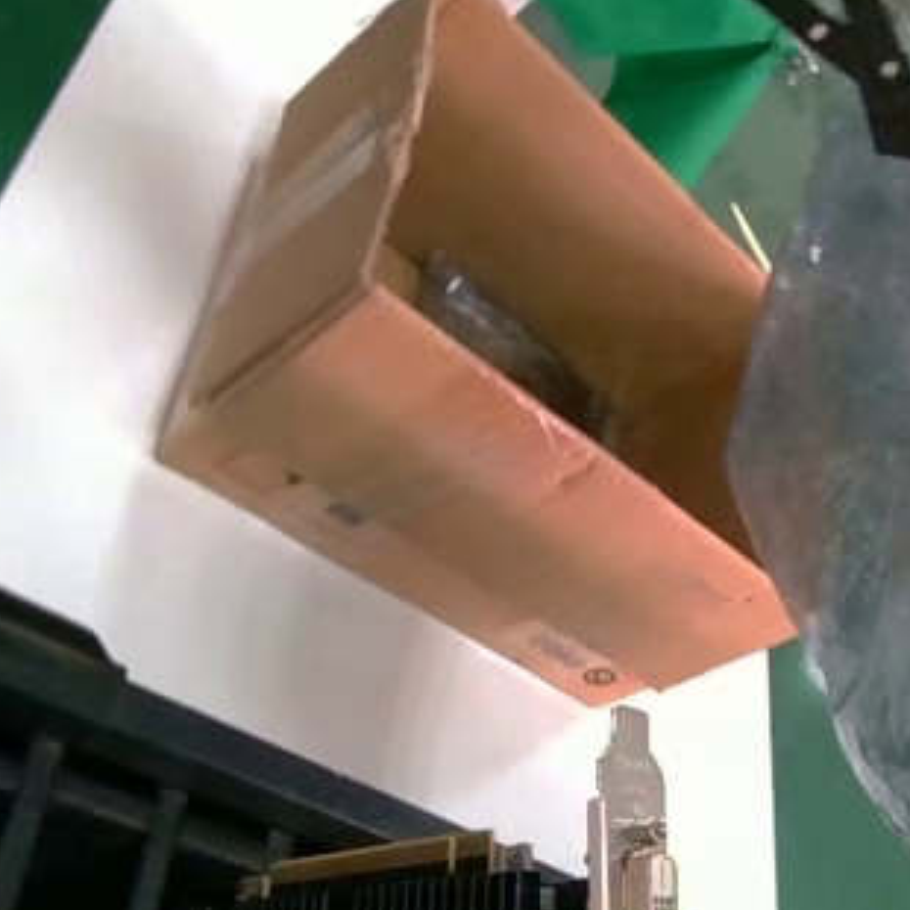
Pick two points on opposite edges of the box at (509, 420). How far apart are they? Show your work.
Physical size ≈ 29.1 cm
Edges: (408, 599), (655, 165)
Apparent size = √((655 - 408)² + (599 - 165)²) = 499 px
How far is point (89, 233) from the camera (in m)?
0.561
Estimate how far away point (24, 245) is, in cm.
53.3
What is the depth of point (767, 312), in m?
0.427
